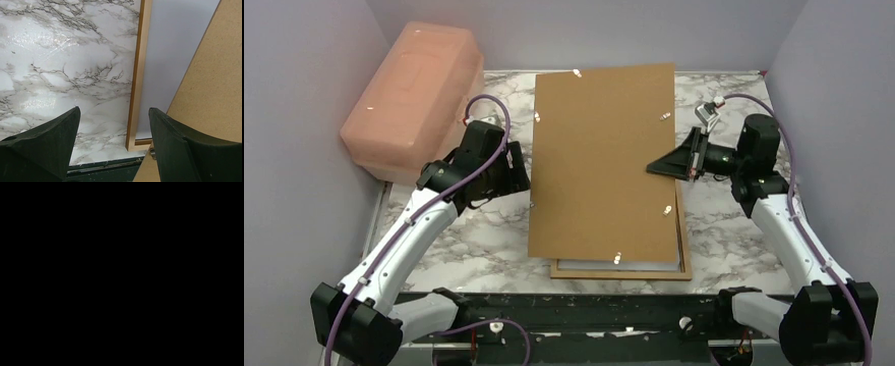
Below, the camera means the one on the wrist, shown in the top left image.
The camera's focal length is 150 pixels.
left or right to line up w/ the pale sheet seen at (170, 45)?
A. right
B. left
A
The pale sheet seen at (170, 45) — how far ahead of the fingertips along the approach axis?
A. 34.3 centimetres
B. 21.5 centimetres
B
